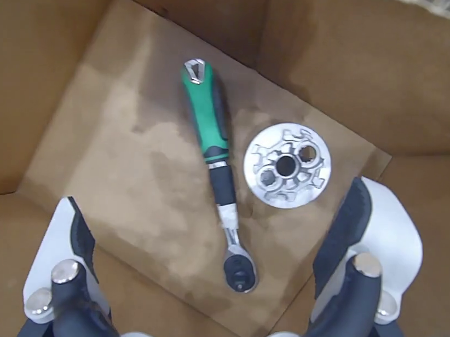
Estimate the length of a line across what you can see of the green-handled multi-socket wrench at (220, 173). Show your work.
True size ≈ 19.7 cm
Opposite edges: (196, 59), (246, 291)
Size in pixels = sqrt((246 - 196)^2 + (291 - 59)^2) = 237 px
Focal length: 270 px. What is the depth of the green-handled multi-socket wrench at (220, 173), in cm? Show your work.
Depth = focal length * true size / size in pixels = 270 * 19.7 / 237 = 22.4 cm
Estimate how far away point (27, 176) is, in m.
0.259
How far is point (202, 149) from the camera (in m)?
0.222
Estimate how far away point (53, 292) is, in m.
0.076
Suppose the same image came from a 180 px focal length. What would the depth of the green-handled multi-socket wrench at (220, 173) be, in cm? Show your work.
Depth = focal length * true size / size in pixels = 180 * 19.7 / 237 = 15.0 cm
